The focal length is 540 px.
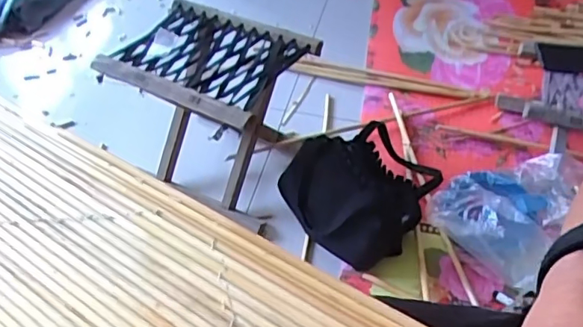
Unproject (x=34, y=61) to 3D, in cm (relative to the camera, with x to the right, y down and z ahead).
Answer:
(-56.6, -22.4, 119.7)

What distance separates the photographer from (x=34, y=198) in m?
0.375

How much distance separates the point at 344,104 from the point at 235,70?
0.390 meters

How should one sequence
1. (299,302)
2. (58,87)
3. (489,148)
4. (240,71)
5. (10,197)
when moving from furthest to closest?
(58,87)
(489,148)
(240,71)
(10,197)
(299,302)

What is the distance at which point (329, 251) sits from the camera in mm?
844

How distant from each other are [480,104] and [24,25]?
1.026 meters

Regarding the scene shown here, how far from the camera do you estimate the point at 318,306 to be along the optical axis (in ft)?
0.962

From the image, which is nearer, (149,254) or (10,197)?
(149,254)

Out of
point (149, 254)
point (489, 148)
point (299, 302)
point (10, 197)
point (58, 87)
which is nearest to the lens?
point (299, 302)

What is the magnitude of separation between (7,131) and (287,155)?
63.0cm

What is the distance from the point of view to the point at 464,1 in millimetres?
1419

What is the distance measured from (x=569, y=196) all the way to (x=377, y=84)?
45.2cm

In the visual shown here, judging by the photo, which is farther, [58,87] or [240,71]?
[58,87]

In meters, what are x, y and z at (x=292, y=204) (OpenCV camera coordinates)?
(0.002, 0.066, 0.870)

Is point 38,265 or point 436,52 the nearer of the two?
point 38,265

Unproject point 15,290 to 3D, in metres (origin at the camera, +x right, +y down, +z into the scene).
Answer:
(-0.167, 0.077, 0.329)

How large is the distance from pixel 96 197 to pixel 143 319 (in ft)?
0.339

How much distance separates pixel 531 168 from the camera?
2.932 feet

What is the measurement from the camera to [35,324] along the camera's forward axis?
0.312 metres

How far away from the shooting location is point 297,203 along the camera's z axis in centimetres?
86.0

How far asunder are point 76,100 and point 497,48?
3.159ft

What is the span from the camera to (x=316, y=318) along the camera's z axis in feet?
0.948

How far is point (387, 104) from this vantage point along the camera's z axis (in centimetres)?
109.5
